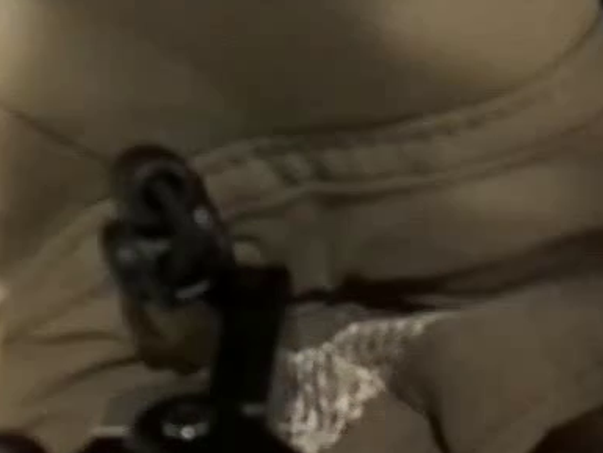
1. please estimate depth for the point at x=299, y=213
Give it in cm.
15.1 cm.
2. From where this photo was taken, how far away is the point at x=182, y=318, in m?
0.149 m.
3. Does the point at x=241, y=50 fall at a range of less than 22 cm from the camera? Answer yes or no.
Yes.
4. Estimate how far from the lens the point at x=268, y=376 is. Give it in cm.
13.0 cm.
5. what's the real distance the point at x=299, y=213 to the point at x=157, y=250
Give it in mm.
19 mm.
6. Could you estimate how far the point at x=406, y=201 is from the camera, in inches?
5.9 in.
